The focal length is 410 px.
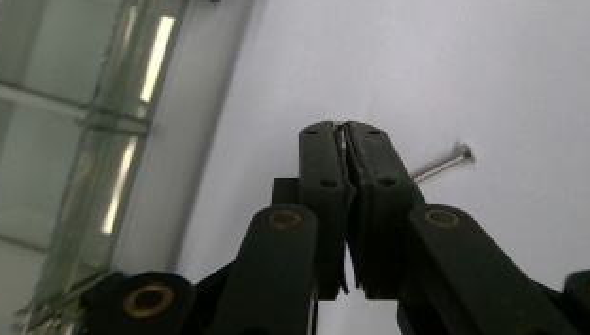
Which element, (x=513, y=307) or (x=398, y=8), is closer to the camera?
(x=513, y=307)

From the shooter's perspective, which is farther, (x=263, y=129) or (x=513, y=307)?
(x=263, y=129)

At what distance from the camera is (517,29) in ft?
0.43

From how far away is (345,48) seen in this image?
0.13 metres

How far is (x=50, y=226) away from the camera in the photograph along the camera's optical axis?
0.452 ft

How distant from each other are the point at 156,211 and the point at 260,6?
7.5 cm

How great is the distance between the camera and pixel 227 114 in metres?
0.14

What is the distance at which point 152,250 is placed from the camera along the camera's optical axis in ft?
0.45

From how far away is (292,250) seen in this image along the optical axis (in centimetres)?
6.5

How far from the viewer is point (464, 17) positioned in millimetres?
132

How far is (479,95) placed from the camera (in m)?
0.13

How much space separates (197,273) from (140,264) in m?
0.02

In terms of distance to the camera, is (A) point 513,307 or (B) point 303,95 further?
(B) point 303,95

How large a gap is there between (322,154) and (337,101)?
0.151ft

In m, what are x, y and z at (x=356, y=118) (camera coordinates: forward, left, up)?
(0.134, -0.020, 0.016)

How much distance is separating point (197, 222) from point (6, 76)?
0.08 meters

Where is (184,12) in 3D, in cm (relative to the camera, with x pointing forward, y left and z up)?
(13.5, 3.6, 5.1)
